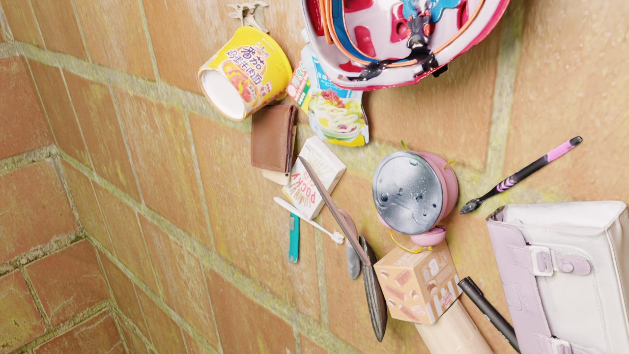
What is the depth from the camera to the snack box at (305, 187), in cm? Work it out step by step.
Edge pixels: (328, 147), (293, 205)
True span parallel to the image plane ≈ 12.6 cm
Span in the image = √((328 − 293)² + (205 − 147)²) = 68 px
Focal length ≈ 450 px
Distance from the camera = focal length × true span / span in the image = 450 × 12.6 / 68 = 83.4 cm
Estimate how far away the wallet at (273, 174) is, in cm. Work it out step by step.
Edge pixels: (293, 125), (285, 185)
True span parallel to the image plane ≈ 11.7 cm
Span in the image = √((293 − 285)² + (185 − 125)²) = 61 px
Distance from the camera = focal length × true span / span in the image = 450 × 11.7 / 61 = 86.3 cm
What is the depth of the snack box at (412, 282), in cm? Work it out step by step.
Edge pixels: (399, 247), (425, 324)
True span parallel to the image plane ≈ 12.5 cm
Span in the image = √((425 − 399)² + (324 − 247)²) = 81 px
Distance from the camera = focal length × true span / span in the image = 450 × 12.5 / 81 = 69.4 cm
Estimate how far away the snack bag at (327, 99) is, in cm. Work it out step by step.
Edge pixels: (304, 29), (317, 135)
True span parallel to the image plane ≈ 15.8 cm
Span in the image = √((317 − 304)² + (135 − 29)²) = 107 px
Distance from the camera = focal length × true span / span in the image = 450 × 15.8 / 107 = 66.4 cm
